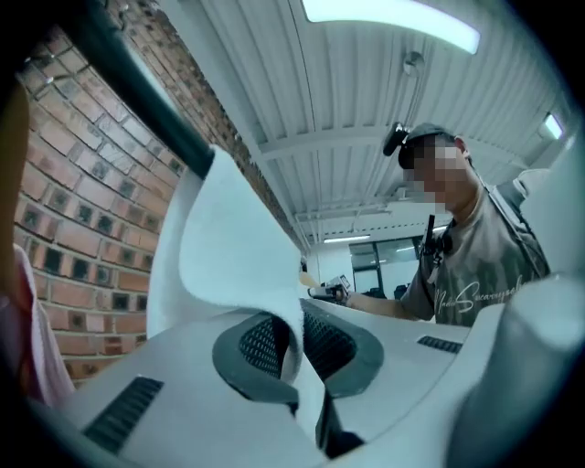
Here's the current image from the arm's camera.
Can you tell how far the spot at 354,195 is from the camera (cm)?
About 238.7 centimeters from the camera.
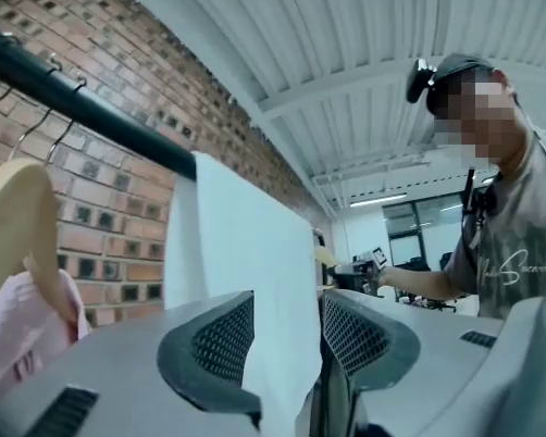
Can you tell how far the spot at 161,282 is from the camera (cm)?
About 45.4 centimeters from the camera.
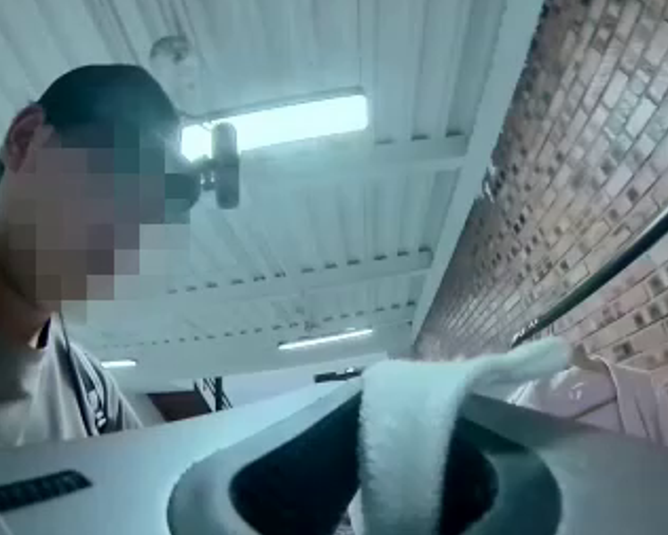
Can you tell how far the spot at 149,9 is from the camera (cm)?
About 103.1 centimeters from the camera.
